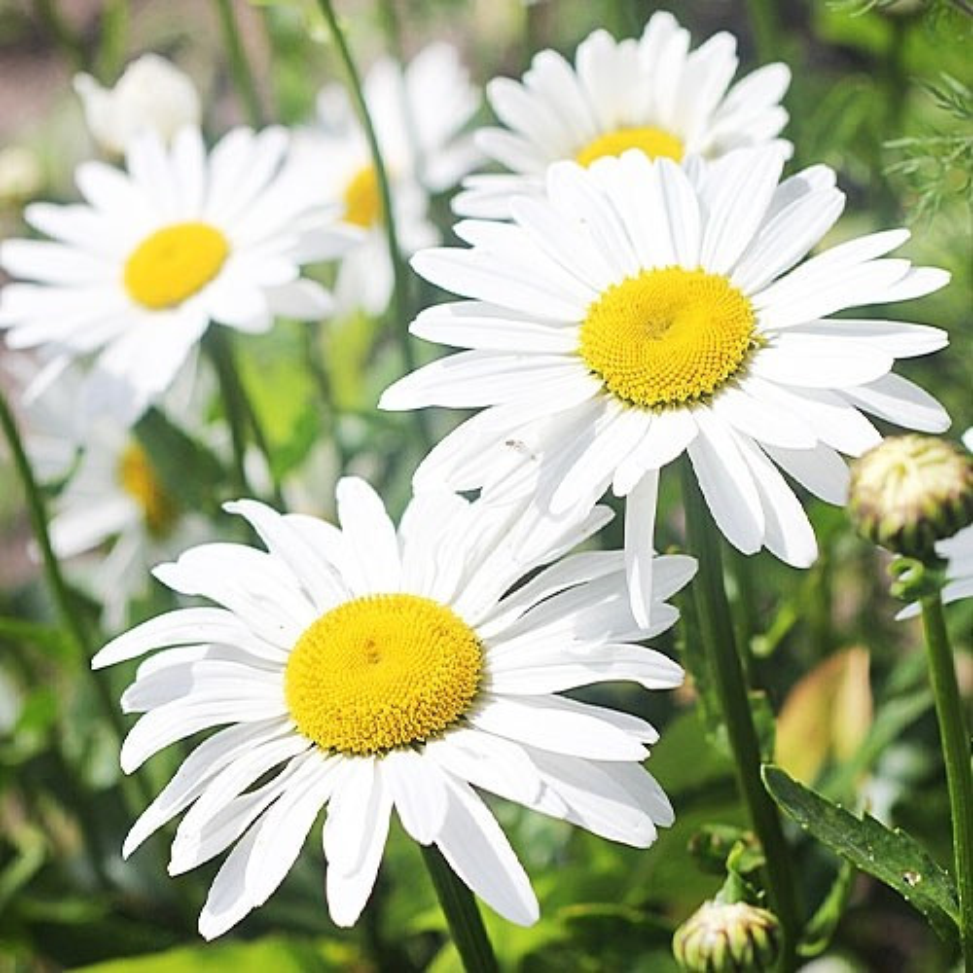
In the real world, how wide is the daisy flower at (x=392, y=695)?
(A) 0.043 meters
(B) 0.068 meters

B

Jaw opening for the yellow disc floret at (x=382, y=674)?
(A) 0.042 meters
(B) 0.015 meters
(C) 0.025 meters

C

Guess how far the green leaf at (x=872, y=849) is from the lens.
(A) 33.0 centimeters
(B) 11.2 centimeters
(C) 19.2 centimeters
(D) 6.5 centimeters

A

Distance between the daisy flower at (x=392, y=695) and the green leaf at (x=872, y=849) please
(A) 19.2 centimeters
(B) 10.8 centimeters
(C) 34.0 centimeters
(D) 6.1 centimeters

D

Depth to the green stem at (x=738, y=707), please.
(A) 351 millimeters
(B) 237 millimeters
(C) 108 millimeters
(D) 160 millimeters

A

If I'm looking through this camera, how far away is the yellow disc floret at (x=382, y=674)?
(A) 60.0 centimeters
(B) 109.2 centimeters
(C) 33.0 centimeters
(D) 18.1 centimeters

C

